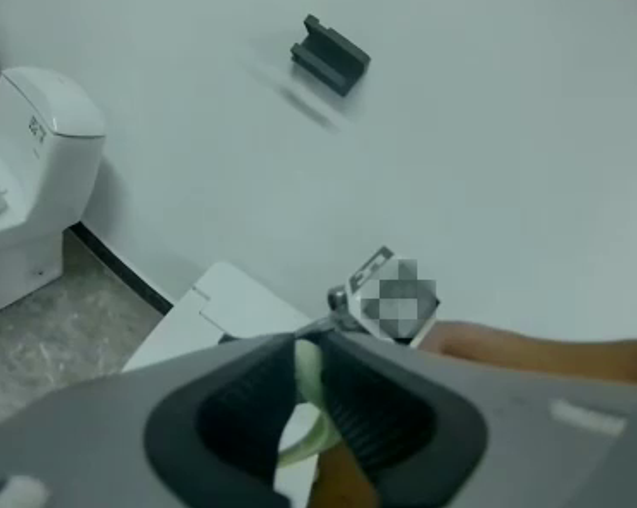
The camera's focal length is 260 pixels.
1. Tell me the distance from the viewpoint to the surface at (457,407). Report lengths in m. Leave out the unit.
0.053
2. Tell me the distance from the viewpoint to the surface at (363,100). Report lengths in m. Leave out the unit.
0.562
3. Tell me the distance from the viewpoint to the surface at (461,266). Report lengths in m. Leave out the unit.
0.728
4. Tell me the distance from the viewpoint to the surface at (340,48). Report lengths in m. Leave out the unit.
0.447
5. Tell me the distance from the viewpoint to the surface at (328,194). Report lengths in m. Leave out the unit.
0.678
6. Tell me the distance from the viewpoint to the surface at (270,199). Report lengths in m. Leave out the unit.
0.701
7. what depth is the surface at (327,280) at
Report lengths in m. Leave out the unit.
0.794
